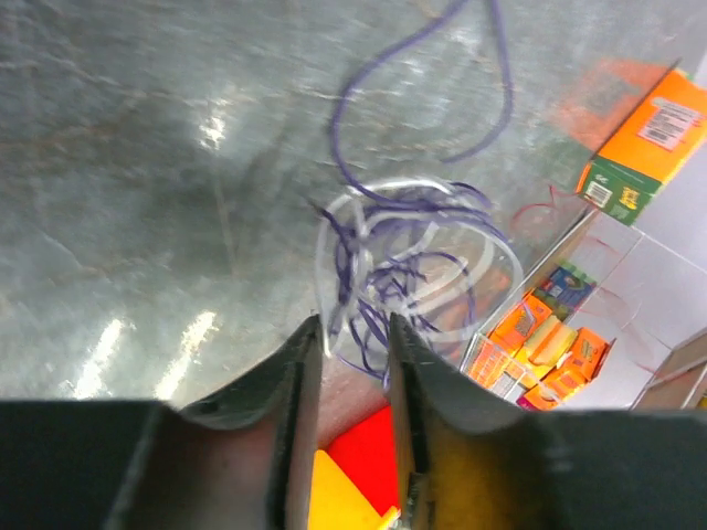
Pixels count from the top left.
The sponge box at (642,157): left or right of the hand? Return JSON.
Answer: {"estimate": "right"}
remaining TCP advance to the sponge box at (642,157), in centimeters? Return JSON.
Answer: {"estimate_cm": 27.3}
